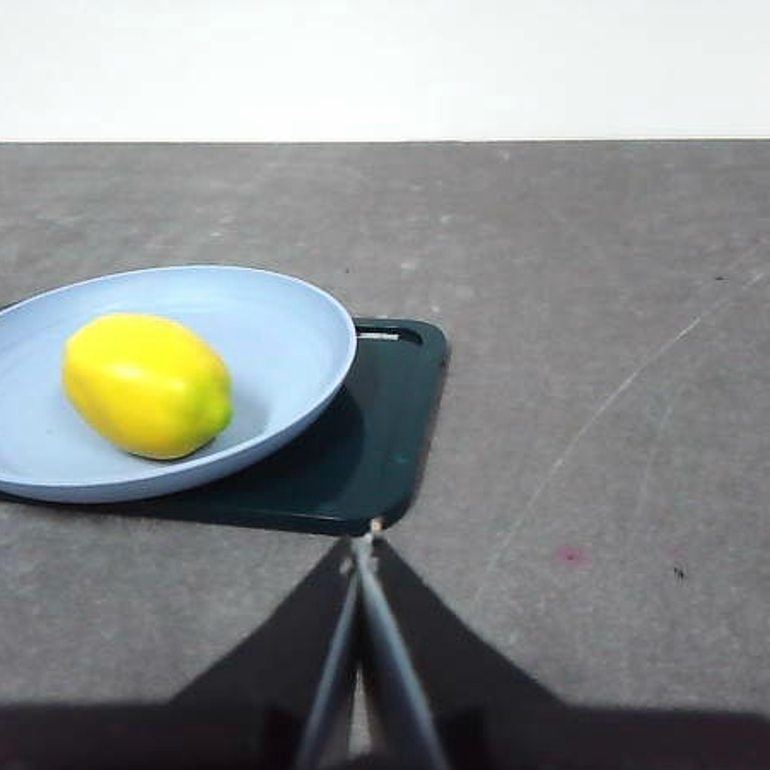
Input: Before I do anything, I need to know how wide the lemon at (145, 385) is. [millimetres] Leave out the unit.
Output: 72
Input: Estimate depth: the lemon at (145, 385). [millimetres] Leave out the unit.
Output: 307
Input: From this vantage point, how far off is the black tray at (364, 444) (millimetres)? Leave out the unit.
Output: 340
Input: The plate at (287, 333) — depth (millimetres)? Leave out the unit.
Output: 402
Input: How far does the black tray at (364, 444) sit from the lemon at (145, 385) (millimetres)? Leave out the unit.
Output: 97
